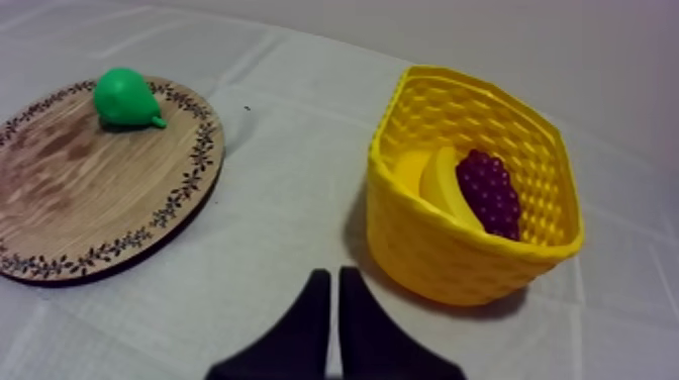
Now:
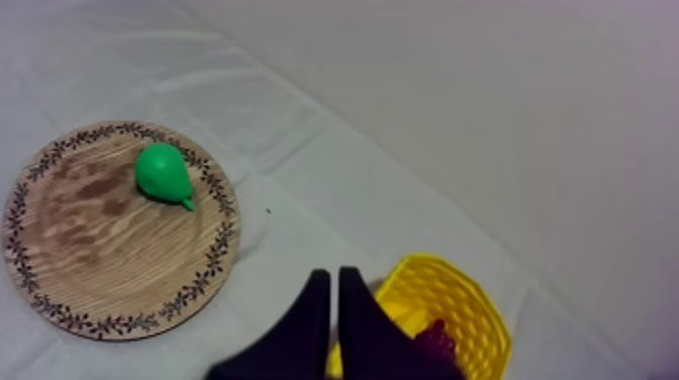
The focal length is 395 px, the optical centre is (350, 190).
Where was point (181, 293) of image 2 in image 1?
[171, 197]
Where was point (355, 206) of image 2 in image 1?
[336, 86]
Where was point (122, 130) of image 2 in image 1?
[75, 90]
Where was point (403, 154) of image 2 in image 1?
[365, 39]
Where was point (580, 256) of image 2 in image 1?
[578, 74]
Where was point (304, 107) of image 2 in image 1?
[253, 30]
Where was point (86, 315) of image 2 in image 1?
[64, 257]
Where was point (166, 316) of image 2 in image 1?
[159, 225]
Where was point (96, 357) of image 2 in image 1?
[85, 302]
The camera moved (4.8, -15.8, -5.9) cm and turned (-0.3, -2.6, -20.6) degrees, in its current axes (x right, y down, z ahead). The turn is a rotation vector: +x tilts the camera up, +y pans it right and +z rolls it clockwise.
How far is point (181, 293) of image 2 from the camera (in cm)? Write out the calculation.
In image 1: (171, 197)
Lens distortion: too large to triangulate
Depth by eye ≈ 38.4 cm
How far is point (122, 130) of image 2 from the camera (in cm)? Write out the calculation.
In image 1: (75, 90)
Lens distortion: too large to triangulate
Depth by eye ≈ 47.1 cm
